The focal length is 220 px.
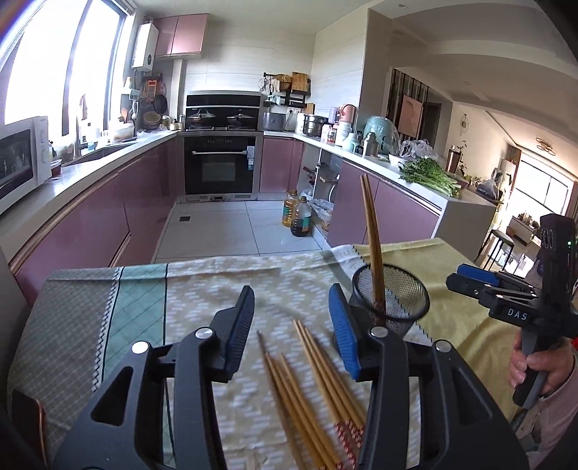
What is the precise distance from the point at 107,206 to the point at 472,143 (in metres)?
6.120

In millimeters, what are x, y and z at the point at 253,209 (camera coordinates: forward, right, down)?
(2284, -388, -261)

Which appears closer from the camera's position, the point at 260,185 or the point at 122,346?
the point at 122,346

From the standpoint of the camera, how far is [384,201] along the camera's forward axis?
1.009 m

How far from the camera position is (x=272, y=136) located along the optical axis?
7.033ft

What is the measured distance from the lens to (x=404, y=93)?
2.808 m

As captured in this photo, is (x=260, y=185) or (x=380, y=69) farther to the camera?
(x=260, y=185)

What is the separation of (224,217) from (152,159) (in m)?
0.919

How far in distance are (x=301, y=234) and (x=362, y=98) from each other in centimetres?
130.0

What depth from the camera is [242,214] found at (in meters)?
2.143

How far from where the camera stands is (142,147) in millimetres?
996

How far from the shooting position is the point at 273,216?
2.192 metres

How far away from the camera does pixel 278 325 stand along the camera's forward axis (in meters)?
0.265

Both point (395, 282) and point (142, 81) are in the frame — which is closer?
point (395, 282)

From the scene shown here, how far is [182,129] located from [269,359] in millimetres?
2551

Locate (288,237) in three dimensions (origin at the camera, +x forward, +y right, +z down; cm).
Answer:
(189.2, -2.0, 2.8)

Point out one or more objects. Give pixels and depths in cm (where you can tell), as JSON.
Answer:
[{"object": "loose chopsticks", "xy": [323, 387], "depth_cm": 19.3}, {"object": "mesh cup", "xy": [392, 297]}, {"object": "cloth-covered counter", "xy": [202, 286], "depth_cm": 29.9}]

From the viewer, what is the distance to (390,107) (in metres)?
2.874
